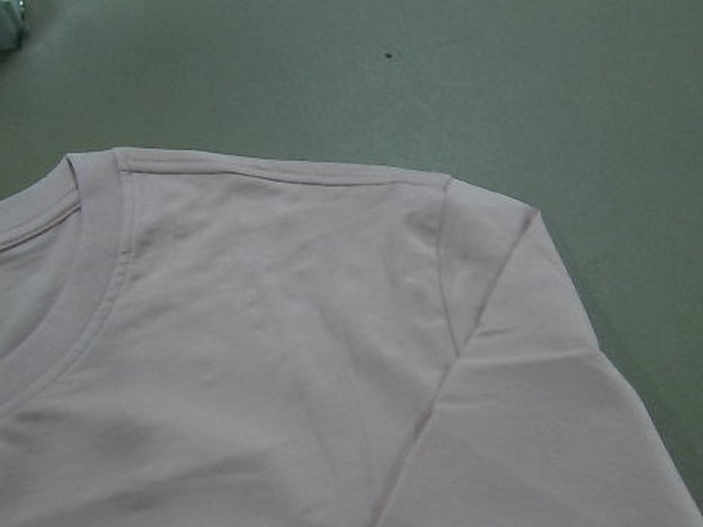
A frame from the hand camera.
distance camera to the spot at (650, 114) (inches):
11.8
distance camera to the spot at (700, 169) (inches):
11.2
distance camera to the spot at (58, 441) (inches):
8.9
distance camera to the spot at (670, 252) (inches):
10.4
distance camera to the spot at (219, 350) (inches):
9.6
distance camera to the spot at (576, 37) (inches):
12.8
